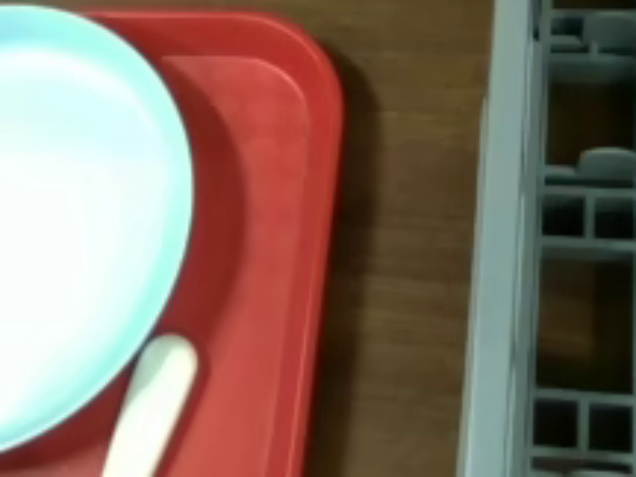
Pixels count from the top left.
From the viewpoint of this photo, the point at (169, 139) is 37 cm away.
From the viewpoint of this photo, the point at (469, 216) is 35 cm away.
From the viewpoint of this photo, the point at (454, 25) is 38 cm away.
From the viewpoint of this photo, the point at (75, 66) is 39 cm away.
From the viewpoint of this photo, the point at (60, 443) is 35 cm away.
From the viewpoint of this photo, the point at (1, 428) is 35 cm away.
